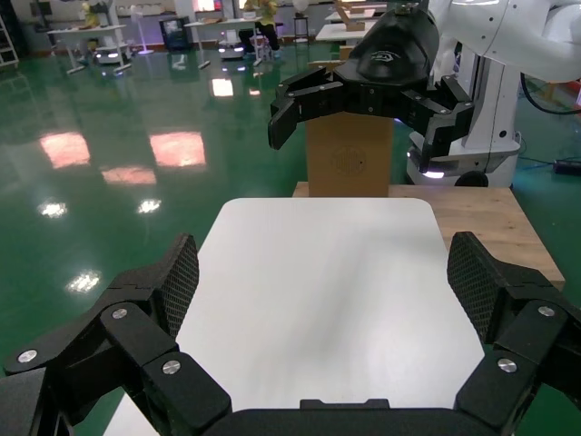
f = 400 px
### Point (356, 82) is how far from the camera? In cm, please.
37.2 cm

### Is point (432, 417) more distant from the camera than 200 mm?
no

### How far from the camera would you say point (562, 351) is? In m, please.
0.099 m

